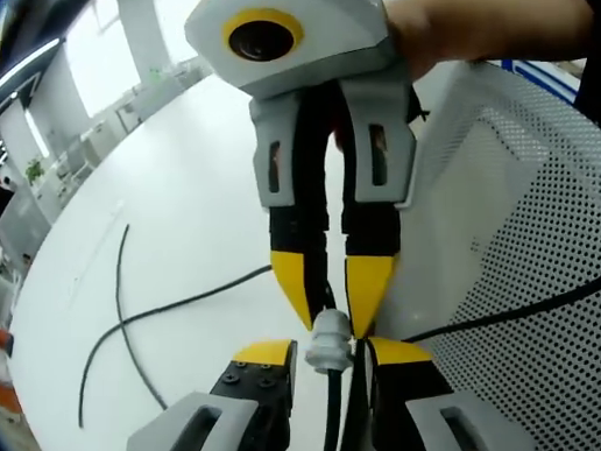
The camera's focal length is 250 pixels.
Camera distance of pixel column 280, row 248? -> 123 mm
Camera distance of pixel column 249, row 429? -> 44 mm
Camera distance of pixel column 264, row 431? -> 45 mm
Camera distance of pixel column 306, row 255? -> 117 mm
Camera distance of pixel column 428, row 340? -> 194 mm
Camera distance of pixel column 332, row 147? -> 458 mm
